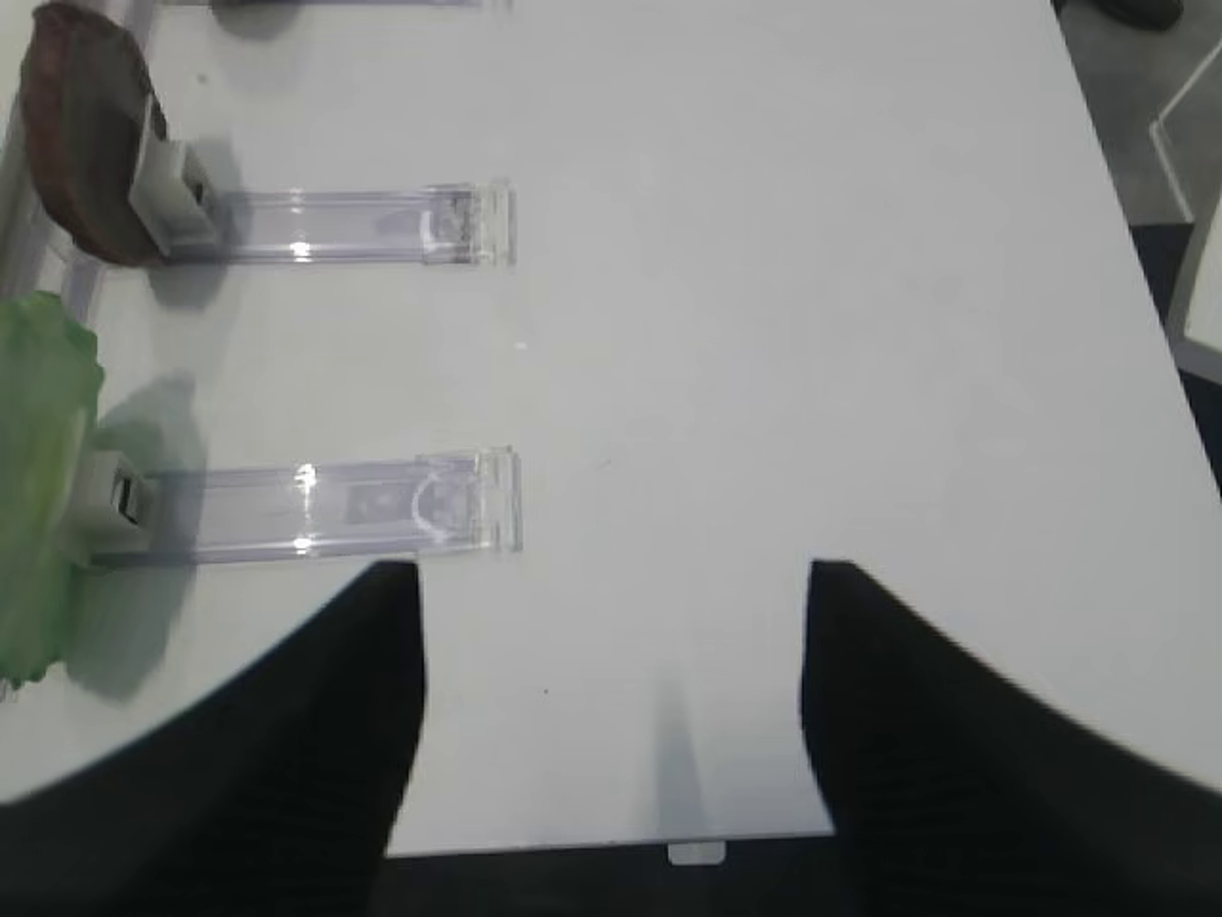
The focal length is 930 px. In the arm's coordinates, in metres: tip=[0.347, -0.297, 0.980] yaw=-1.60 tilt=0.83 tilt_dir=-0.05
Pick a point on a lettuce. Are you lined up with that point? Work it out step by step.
Lettuce: pixel (39, 478)
Where the gripper would land if it went straight down: (593, 778)
Offset right in the picture ≈ -0.167 m
Offset up in the picture ≈ 0.078 m
Picture right, in the arm's axes = (cos(yaw), sin(yaw)) = (cos(-1.60), sin(-1.60)) = (-0.029, -1.000)
Picture up, in the arm's axes = (-sin(yaw), cos(yaw)) = (1.000, -0.029)
Move = offset right · picture right + offset up · picture up = -0.167 · (-0.029, -1.000) + 0.078 · (1.000, -0.029) = (0.083, 0.165) m
Goal = tip + move = (0.347, -0.297) + (0.083, 0.165) = (0.430, -0.132) m
Distance to move = √(0.083² + 0.165²) = 0.185 m
Lined up (within 0.02 m)? 0.185 ≥ 0.02, so no
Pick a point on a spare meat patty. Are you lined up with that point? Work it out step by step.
Spare meat patty: pixel (88, 125)
Where the gripper would land if it went straight down: (593, 778)
Offset right in the picture ≈ -0.174 m
Offset up in the picture ≈ 0.198 m
Picture right, in the arm's axes = (cos(yaw), sin(yaw)) = (cos(-1.60), sin(-1.60)) = (-0.029, -1.000)
Picture up, in the arm's axes = (-sin(yaw), cos(yaw)) = (1.000, -0.029)
Move = offset right · picture right + offset up · picture up = -0.174 · (-0.029, -1.000) + 0.198 · (1.000, -0.029) = (0.203, 0.168) m
Goal = tip + move = (0.347, -0.297) + (0.203, 0.168) = (0.550, -0.129) m
Distance to move = √(0.203² + 0.168²) = 0.264 m
Lined up (within 0.02 m)? 0.264 ≥ 0.02, so no
